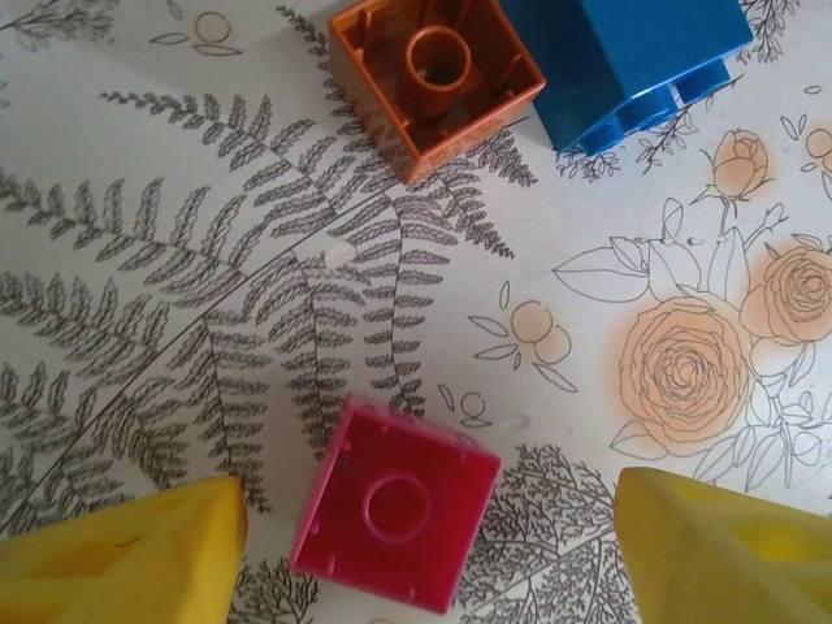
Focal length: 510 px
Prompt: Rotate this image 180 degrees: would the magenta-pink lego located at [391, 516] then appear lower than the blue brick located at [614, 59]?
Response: no

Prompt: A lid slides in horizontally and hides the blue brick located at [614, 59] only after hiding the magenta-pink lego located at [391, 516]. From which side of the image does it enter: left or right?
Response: left

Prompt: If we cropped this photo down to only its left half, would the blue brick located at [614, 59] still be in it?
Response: no

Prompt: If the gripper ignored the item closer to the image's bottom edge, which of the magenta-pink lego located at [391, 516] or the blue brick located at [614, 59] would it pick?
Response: the blue brick

